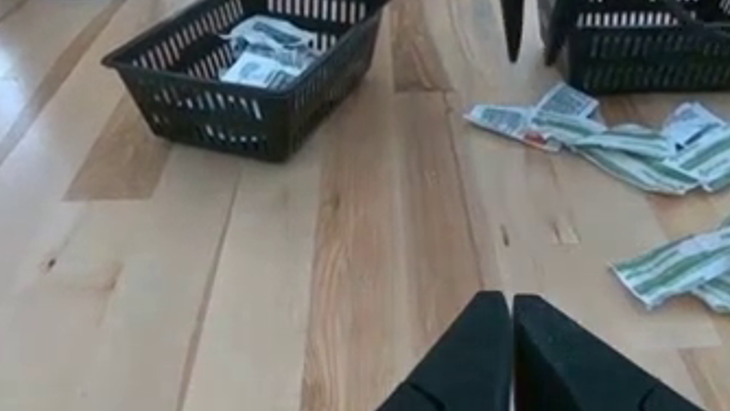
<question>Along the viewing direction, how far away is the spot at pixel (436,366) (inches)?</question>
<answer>3.0</answer>
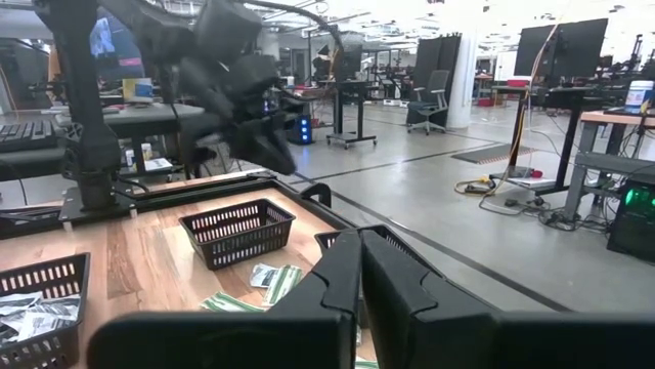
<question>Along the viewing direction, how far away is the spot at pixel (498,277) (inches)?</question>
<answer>67.8</answer>
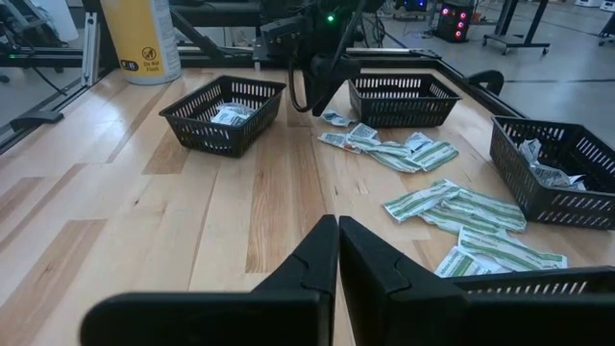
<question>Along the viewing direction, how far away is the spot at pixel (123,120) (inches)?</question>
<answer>18.8</answer>
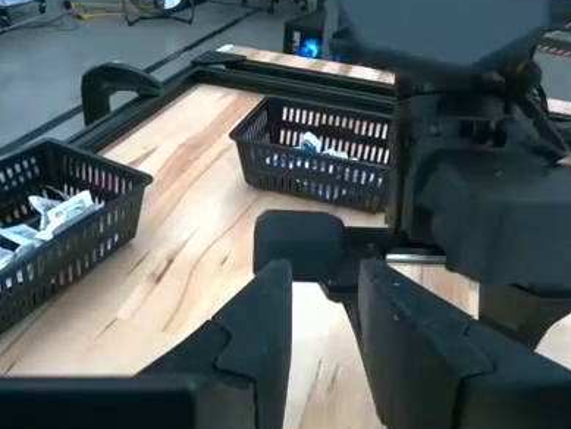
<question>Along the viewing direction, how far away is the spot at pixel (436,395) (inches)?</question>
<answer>2.6</answer>
